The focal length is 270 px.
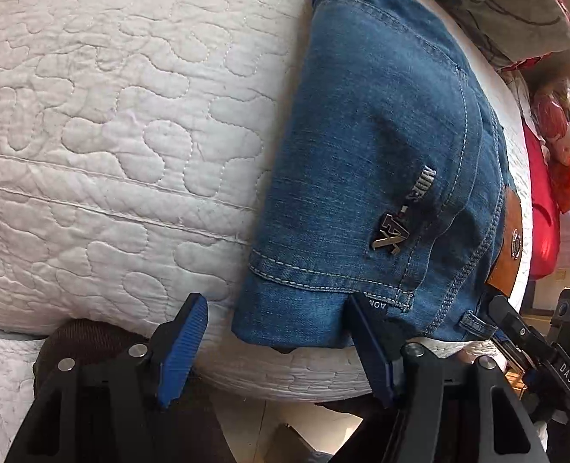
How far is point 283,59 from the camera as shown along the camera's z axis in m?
0.124

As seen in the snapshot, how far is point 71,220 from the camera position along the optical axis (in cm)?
8.7

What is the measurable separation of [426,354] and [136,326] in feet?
0.431

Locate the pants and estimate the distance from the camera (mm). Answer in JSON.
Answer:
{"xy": [380, 151], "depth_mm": 109}

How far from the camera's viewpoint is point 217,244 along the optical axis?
0.118 m

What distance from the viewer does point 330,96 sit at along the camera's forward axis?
10.0 cm

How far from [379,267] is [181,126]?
0.114m

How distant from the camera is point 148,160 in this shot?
0.321ft

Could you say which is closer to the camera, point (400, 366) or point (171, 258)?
point (400, 366)

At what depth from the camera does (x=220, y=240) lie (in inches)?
4.64

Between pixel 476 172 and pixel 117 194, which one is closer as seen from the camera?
pixel 117 194

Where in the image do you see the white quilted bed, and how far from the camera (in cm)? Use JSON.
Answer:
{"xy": [87, 125], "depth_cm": 8.3}

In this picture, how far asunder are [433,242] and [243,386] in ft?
0.507

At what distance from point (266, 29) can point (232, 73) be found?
4.2cm

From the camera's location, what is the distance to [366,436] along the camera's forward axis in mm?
267

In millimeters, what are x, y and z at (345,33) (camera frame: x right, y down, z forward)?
(29, -92, 96)

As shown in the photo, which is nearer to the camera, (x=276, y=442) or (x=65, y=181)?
(x=65, y=181)

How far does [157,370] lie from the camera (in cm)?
6.5

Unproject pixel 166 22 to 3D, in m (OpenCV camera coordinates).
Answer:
(-0.059, -0.107, 0.094)
